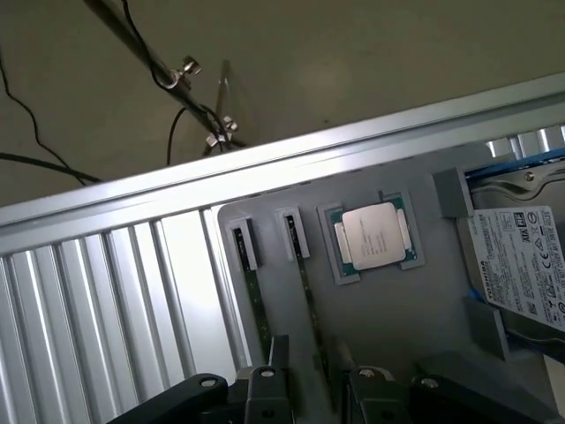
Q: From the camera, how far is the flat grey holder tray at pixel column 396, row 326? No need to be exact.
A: Somewhere near 25 cm.
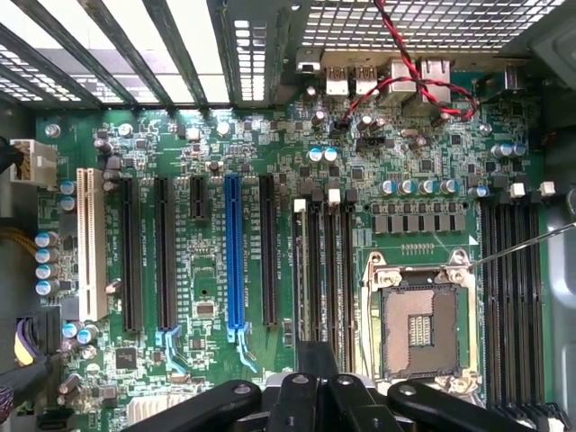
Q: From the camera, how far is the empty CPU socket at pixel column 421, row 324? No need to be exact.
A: Somewhere near 23 cm.
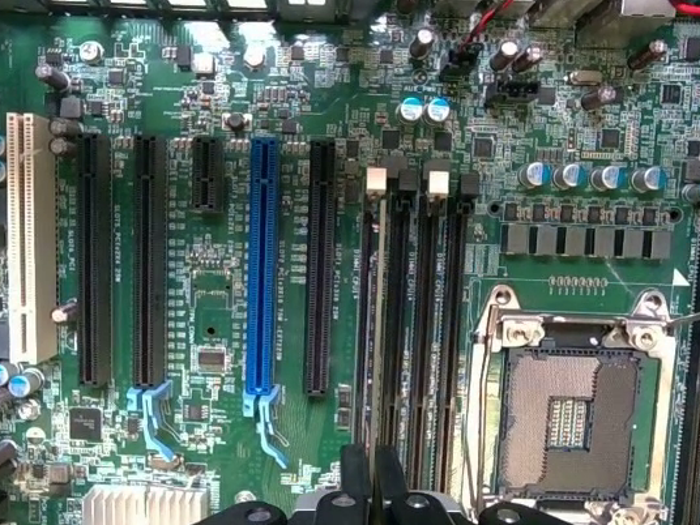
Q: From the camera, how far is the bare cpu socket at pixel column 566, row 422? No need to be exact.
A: Somewhere near 20 cm.
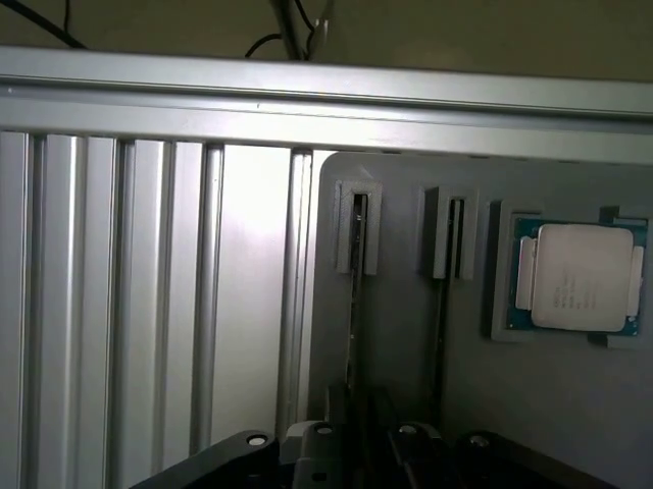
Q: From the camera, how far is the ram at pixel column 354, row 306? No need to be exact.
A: Somewhere near 16 cm.
